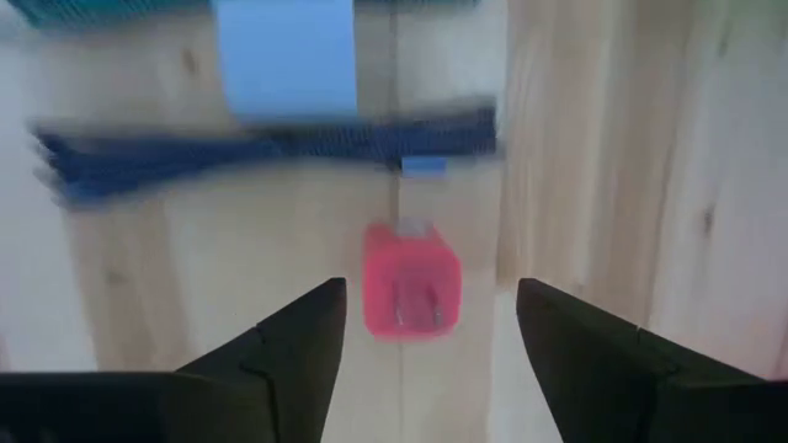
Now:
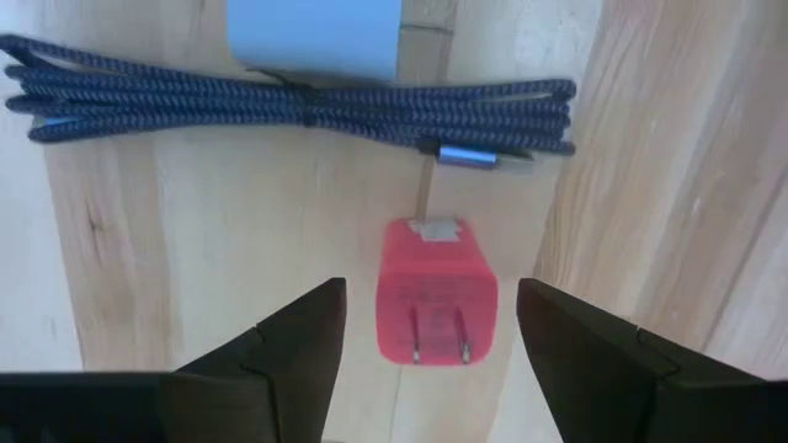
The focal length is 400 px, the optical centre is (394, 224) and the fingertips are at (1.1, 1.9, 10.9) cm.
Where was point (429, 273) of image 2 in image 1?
[404, 260]
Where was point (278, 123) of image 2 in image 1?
[269, 164]
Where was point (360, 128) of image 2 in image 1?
[335, 158]
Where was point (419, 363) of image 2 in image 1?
[401, 335]
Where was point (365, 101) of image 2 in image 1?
[337, 137]
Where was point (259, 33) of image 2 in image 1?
[251, 97]
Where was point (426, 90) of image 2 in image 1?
[383, 123]
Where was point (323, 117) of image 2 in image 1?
[305, 154]
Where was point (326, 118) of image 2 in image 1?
[308, 154]
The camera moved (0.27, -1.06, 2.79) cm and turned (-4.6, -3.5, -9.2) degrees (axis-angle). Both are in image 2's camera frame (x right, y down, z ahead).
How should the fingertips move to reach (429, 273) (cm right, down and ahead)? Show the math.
Same point in image 1: (404, 260)
Lens distortion: small
With the camera's turn undone = (404, 260) rotated by (4.6, 3.5, 9.2) degrees = (425, 231)
Disparity in y = 231 − 273 = -42 px
Pixels from centre = 231 − 224 = 7 px
Depth = (focal length × move down − pixels from centre × move ahead) ÷ disparity = (400 × (-1.06) − 7 × 2.79) ÷ (-42) = (-424 − 19.53) ÷ (-42) = -443.53 ÷ (-42) = 10.6 cm
Right of the camera = (x − centre x) × depth ÷ focal length = (429 − 394) × 10.6 ÷ 400 = 0.9 cm
Down from the camera = (y − centre y) × depth ÷ focal length = (273 − 224) × 10.6 ÷ 400 = 1.3 cm
From the fingertips = (right, down, depth) − fingertips = (0.9, 1.3, 10.6) − (1.1, 1.9, 10.9) = (-0.2, -0.6, -0.3) cm
If I closed now, would that point be between the fingertips? yes
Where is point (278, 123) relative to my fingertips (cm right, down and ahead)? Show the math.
Same point in image 1: (269, 164)
Lens distortion: small
With the camera's turn undone = (269, 164) rotated by (4.6, 3.5, 9.2) degrees = (307, 115)
Disparity in x = 307 − 278 = 29 px
Pixels from centre = 307 − 394 = -87 px
Depth = (focal length × move right − pixels from centre × move ahead) ÷ disparity = (400 × 0.27 − (-87) × 2.79) ÷ 29 = (108 − (-242.73)) ÷ 29 = 350.73 ÷ 29 = 12.1 cm
Right of the camera = (x − centre x) × depth ÷ focal length = (278 − 394) × 12.1 ÷ 400 = -3.5 cm
Down from the camera = (y − centre y) × depth ÷ focal length = (123 − 224) × 12.1 ÷ 400 = -3.1 cm
From the fingertips = (right, down, depth) − fingertips = (-3.5, -3.1, 12.1) − (1.1, 1.9, 10.9) = (-4.6, -5.0, 1.2) cm
If I closed now, would that point be between the fingertips? no
